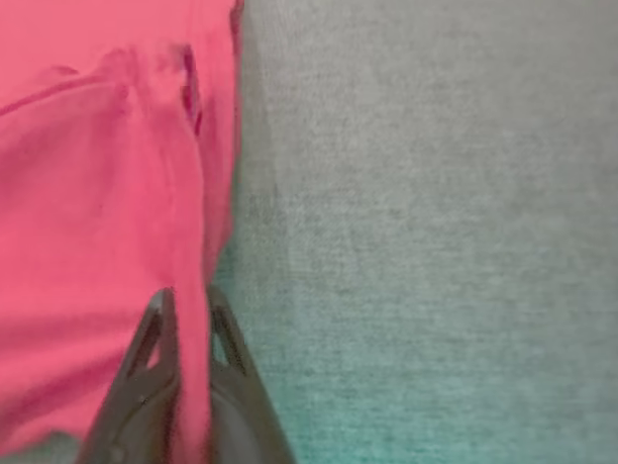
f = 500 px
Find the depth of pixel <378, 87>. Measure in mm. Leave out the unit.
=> 169
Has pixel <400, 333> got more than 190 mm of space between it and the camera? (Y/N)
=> N
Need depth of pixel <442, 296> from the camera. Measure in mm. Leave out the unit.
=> 129
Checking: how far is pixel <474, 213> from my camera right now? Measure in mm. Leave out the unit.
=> 143
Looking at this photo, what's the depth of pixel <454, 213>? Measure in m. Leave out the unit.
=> 0.143
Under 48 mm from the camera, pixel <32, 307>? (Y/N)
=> N
